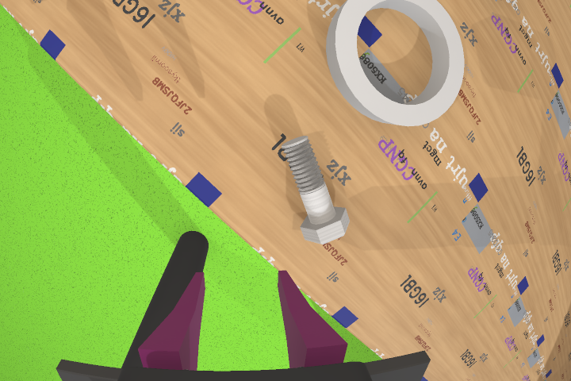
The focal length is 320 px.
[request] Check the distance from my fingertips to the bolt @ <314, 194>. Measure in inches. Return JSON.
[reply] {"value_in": 3.1}
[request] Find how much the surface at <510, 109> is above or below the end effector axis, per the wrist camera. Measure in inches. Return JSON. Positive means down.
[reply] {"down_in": -4.0}
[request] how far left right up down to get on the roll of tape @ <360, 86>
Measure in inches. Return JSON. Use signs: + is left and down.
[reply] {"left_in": -3.1, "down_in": -4.0}
